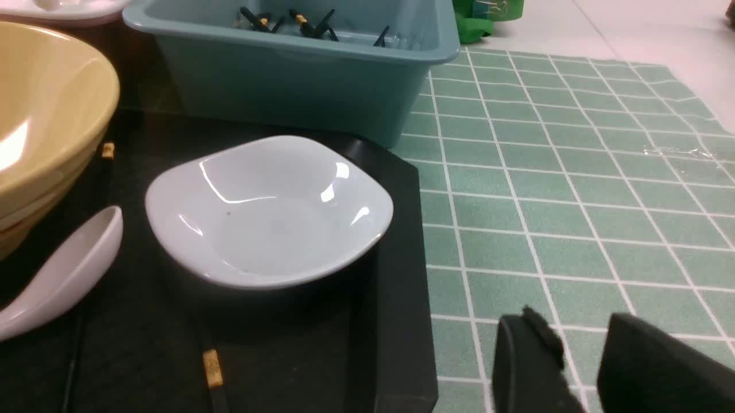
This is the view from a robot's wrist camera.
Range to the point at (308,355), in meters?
0.251
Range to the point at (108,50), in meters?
0.373
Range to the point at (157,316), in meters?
0.262
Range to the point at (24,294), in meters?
0.245
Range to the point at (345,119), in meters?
0.385
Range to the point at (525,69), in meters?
0.563
